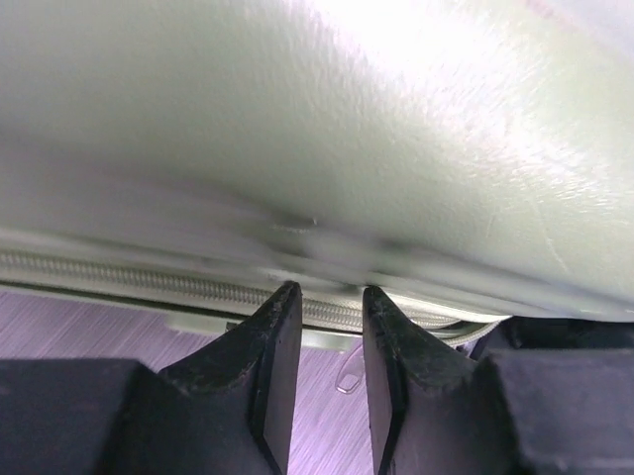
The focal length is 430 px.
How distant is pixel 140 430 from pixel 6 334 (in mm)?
242

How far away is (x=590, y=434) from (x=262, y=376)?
0.058 meters

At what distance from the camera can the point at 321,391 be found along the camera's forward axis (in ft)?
0.954

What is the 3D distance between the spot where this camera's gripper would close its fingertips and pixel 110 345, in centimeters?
16.1

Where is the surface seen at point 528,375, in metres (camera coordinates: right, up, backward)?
(0.016, -0.011, -0.032)

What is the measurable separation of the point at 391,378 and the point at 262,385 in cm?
2.3

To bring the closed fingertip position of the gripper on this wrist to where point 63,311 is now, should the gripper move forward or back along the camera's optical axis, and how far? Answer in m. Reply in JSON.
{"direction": "forward", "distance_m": 0.090}

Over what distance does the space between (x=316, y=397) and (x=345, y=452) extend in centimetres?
4.5

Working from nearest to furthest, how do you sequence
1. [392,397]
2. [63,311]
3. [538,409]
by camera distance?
1. [538,409]
2. [392,397]
3. [63,311]

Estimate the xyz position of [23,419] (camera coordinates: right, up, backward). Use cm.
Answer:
(-2.1, -1.3, -3.2)

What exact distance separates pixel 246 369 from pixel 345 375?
0.790 ft

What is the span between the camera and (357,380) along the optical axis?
30.2 centimetres

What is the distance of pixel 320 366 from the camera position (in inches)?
11.52

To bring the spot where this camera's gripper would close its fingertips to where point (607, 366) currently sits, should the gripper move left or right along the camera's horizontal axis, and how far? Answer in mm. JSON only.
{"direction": "right", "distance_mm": 18}

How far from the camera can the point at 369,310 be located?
11.6cm

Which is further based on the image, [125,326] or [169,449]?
[125,326]

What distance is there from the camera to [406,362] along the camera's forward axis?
0.077 meters

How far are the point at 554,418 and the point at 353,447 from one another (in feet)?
0.972

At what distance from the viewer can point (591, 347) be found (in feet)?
0.904

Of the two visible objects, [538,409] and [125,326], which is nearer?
[538,409]

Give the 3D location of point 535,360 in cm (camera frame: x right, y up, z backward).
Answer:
(1.7, -1.0, -3.3)

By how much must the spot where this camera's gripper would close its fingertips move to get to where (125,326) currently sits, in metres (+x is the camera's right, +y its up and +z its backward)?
(-0.115, -0.032, -0.101)

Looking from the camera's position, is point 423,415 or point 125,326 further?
point 125,326

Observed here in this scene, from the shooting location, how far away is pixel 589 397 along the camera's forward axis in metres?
0.031

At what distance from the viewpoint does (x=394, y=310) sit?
0.368 feet

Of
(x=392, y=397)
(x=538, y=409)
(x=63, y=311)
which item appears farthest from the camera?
(x=63, y=311)

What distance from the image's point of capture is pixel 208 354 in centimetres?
8.4
